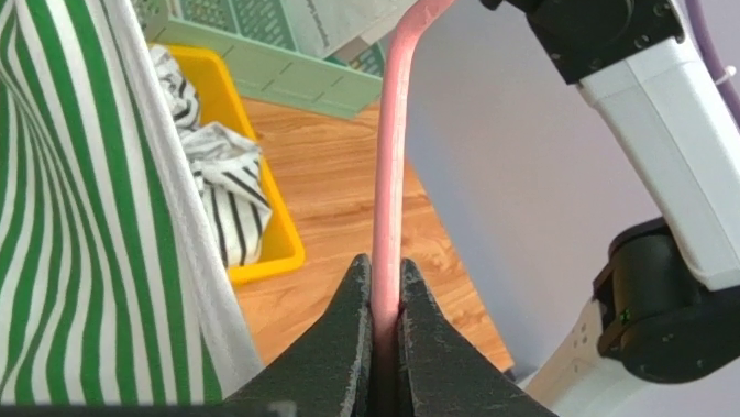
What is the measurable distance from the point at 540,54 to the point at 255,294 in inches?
18.96

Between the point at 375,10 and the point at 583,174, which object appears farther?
the point at 583,174

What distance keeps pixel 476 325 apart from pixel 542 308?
9.1 centimetres

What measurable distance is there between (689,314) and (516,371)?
1.887 feet

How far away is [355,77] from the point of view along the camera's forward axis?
34.18 inches

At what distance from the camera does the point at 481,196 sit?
0.983 metres

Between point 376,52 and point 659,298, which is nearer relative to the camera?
point 659,298

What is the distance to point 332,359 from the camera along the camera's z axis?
92mm

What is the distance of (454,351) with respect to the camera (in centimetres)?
9.5

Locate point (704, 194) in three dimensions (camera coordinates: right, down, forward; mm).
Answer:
(180, -8, 378)

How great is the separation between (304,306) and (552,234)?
364 millimetres

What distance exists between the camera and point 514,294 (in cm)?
97.0

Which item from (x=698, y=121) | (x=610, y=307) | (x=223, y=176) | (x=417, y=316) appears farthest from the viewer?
(x=223, y=176)

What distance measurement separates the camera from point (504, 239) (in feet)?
3.183

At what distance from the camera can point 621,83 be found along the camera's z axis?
0.333 meters

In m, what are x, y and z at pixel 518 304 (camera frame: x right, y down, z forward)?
(0.201, 0.129, 0.967)

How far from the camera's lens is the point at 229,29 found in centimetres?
74.3
